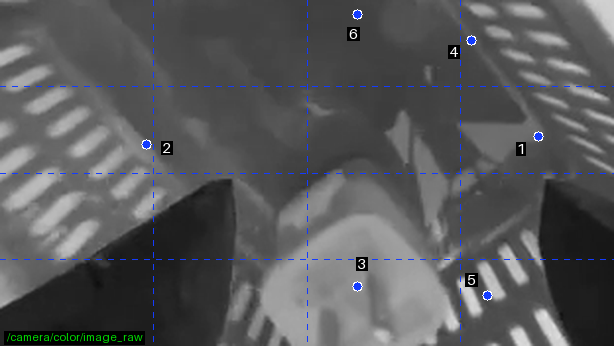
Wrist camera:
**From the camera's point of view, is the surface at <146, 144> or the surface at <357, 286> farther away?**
surface at <146, 144>

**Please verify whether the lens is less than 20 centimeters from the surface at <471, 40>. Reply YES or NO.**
YES

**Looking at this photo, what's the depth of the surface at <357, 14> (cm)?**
16.1

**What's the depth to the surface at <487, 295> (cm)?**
16.9

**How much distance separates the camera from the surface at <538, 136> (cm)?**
16.9

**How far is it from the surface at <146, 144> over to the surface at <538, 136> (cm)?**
10.5

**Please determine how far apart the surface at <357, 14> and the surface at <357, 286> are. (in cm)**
6.7

